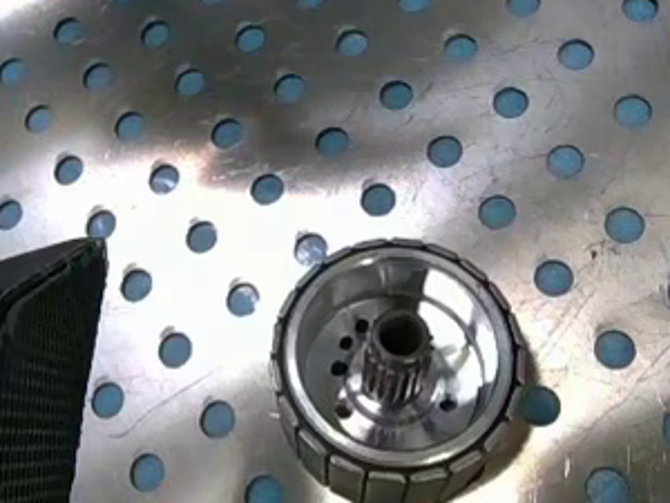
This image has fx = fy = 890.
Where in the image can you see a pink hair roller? No pink hair roller visible
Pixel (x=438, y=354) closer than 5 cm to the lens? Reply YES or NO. NO
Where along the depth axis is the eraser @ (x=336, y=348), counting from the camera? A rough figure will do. Not in frame
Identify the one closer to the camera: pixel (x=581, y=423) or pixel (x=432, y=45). Pixel (x=581, y=423)
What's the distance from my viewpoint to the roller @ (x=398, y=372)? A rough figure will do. ~12 cm
